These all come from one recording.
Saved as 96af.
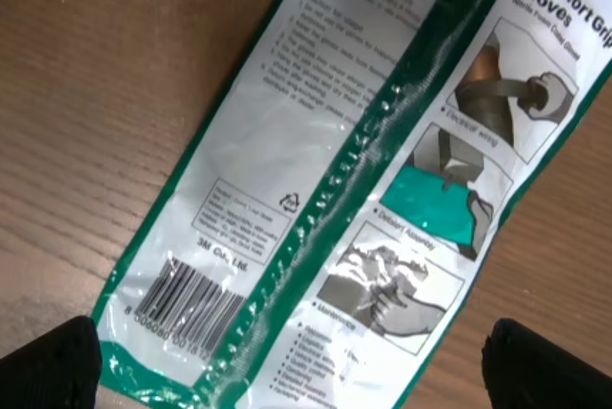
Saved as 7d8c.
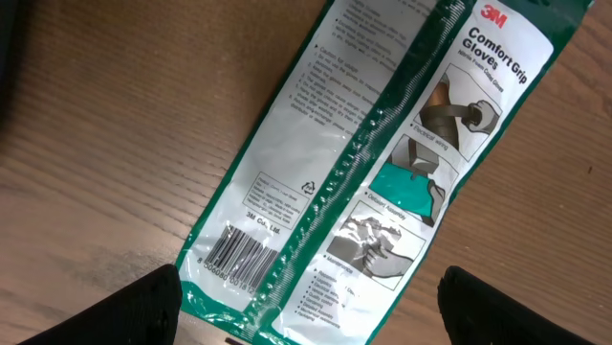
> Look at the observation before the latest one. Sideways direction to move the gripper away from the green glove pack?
Left
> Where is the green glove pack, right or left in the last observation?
Right
